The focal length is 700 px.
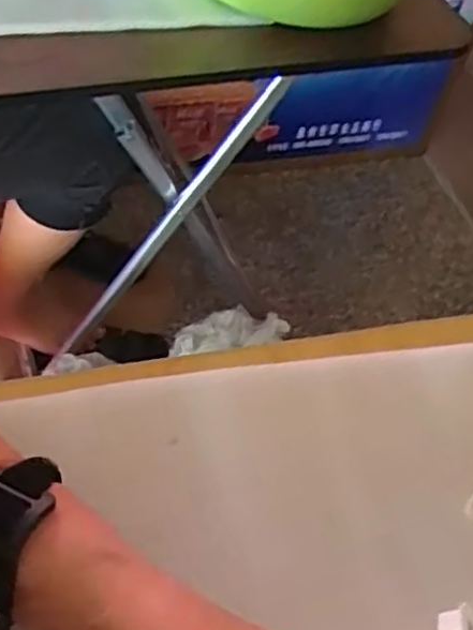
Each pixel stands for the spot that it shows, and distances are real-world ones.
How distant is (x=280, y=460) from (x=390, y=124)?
139.8cm

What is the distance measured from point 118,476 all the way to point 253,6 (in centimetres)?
55.1

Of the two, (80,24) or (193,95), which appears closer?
(80,24)

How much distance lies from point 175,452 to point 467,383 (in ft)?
0.57

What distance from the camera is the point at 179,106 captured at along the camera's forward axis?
141.7 centimetres

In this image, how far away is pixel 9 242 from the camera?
0.98 m

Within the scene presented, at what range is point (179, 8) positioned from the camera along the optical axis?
724 mm

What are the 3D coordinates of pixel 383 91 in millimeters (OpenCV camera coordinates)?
(310, -478, 1538)

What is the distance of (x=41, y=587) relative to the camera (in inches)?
11.13

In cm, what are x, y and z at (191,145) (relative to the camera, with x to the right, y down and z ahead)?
(-10.1, -37.3, 154.0)

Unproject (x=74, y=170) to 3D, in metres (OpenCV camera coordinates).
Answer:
(-0.204, -0.181, 0.866)

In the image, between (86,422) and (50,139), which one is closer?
(86,422)

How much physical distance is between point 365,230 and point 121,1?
957 millimetres

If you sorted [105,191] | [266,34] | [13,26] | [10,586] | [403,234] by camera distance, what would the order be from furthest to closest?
[403,234] > [105,191] > [266,34] > [13,26] > [10,586]

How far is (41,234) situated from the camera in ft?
3.12

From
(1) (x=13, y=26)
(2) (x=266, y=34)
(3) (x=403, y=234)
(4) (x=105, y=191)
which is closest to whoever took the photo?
(1) (x=13, y=26)

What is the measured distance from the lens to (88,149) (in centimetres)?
83.2

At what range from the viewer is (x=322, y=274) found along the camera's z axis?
1481mm

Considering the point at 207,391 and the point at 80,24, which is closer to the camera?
the point at 207,391

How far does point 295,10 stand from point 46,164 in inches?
13.28

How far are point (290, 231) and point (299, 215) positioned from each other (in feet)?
0.15

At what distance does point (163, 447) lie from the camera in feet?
1.27

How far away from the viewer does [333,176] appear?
1653mm
